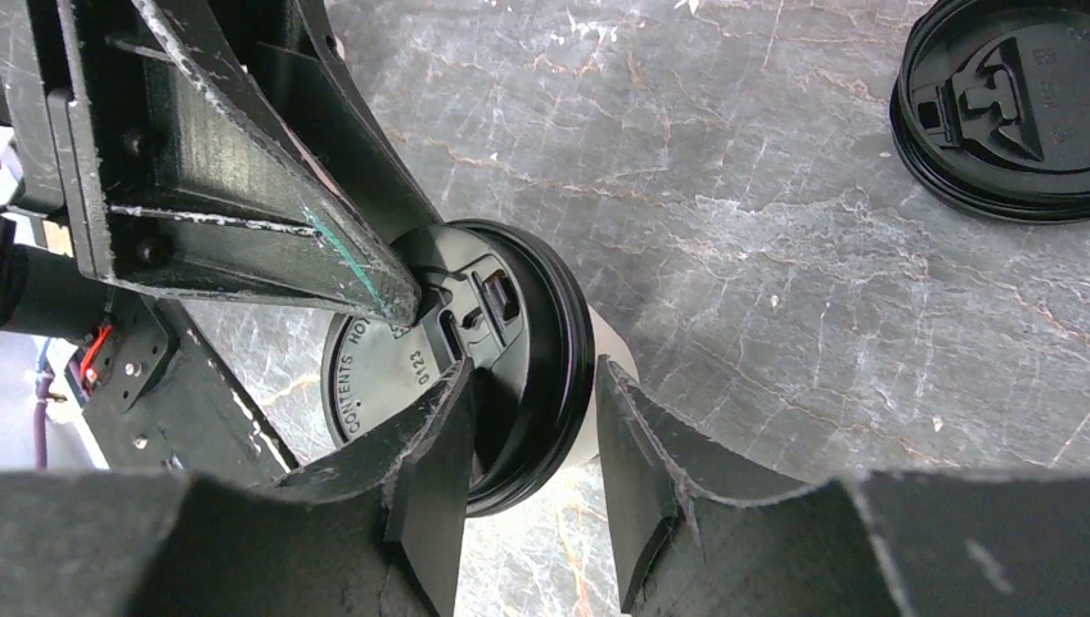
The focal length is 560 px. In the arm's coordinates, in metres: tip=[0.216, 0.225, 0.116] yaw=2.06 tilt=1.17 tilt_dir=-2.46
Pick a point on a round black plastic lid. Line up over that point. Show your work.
Round black plastic lid: pixel (505, 314)
Spot straight below the gripper: (536, 372)
Offset right in the picture ≈ -0.003 m
Offset up in the picture ≈ 0.013 m
Picture right, in the arm's axes = (cos(yaw), sin(yaw)) = (cos(2.06), sin(2.06)) = (-0.470, 0.883)
Picture up, in the arm's axes = (-sin(yaw), cos(yaw)) = (-0.883, -0.470)
Move = offset right · picture right + offset up · picture up = -0.003 · (-0.470, 0.883) + 0.013 · (-0.883, -0.470) = (-0.010, -0.009) m
Target = tip + move = (0.216, 0.225) + (-0.010, -0.009) = (0.206, 0.216) m
Length of the move = √((-0.010)² + (-0.009)²) = 0.013 m
Lined up before moving (within 0.02 m)? 0.013 < 0.02, so yes
